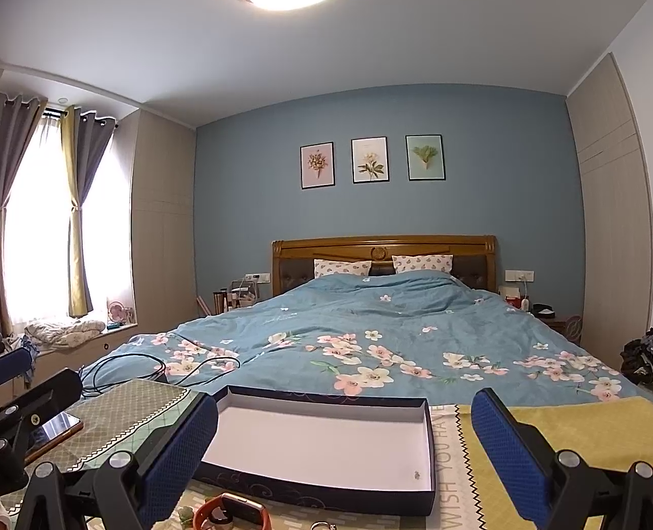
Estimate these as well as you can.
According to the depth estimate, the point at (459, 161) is 89.5 inches from the camera.
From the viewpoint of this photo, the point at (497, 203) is 86.4 inches away.
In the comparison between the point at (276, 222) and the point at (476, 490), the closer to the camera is the point at (476, 490).
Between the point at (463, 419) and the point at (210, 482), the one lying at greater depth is the point at (463, 419).
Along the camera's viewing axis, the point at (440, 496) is 8.6 inches out.
